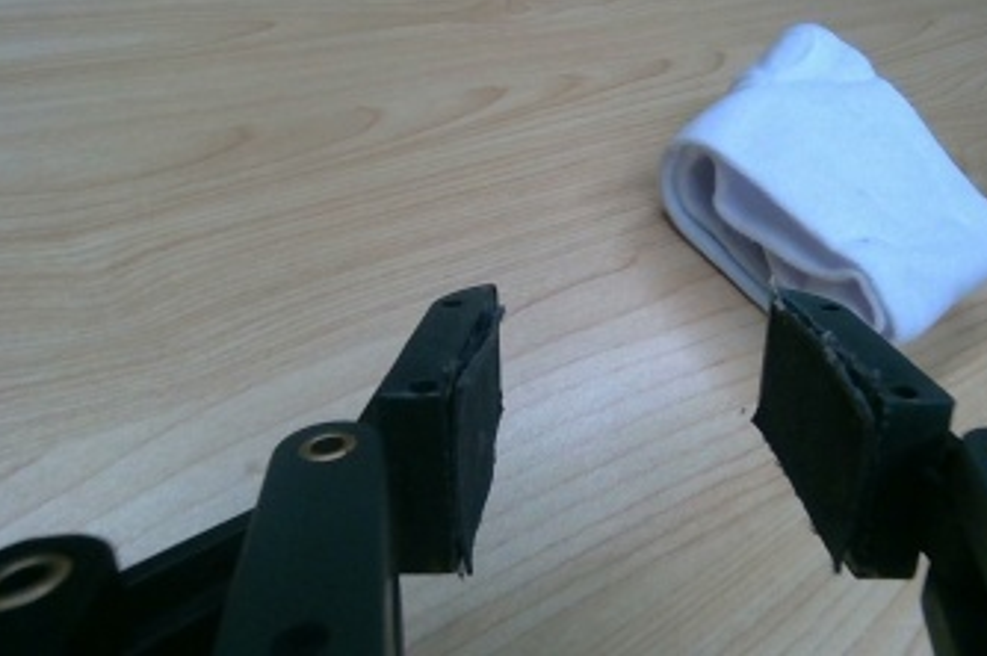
The cloth width?
It's about 0.091 m across.

